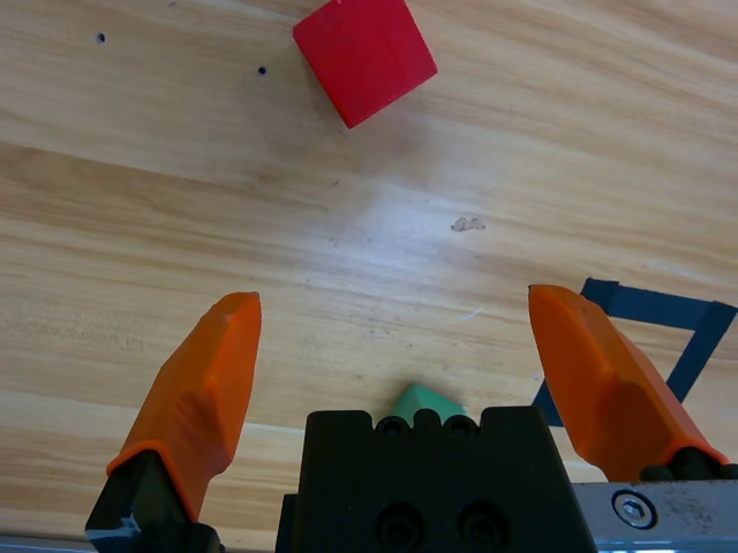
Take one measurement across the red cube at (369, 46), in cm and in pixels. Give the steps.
True size ≈ 3.9 cm
Edges: (317, 78), (413, 20)
Size in pixels = sqrt((413 - 317)^2 + (78 - 20)^2) = 112 px
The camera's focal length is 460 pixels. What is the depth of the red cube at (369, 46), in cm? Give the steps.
Depth = focal length * true size / size in pixels = 460 * 3.9 / 112 = 16.0 cm
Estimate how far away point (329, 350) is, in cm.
25.7
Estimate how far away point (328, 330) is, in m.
0.252
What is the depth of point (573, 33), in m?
0.202
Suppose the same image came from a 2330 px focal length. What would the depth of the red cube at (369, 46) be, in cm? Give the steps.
Depth = focal length * true size / size in pixels = 2330 * 3.9 / 112 = 81.1 cm
